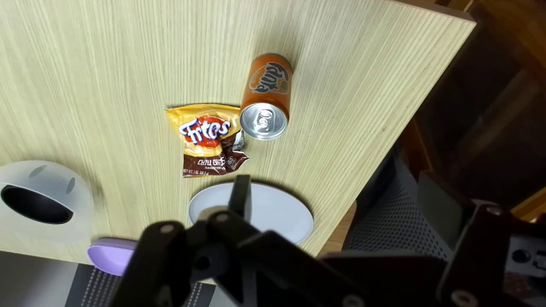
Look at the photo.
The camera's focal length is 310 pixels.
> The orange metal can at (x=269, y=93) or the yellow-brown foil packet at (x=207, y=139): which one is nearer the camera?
The orange metal can is nearer.
